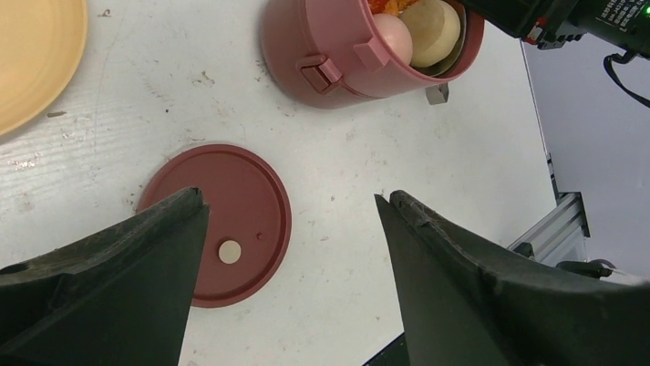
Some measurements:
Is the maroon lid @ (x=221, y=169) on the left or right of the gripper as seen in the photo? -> left
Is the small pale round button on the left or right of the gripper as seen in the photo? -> left
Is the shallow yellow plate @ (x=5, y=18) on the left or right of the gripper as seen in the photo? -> left
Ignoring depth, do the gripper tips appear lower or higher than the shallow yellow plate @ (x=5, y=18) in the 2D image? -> lower
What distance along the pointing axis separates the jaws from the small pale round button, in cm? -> 7.8
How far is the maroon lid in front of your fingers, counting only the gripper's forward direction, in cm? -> 13.9
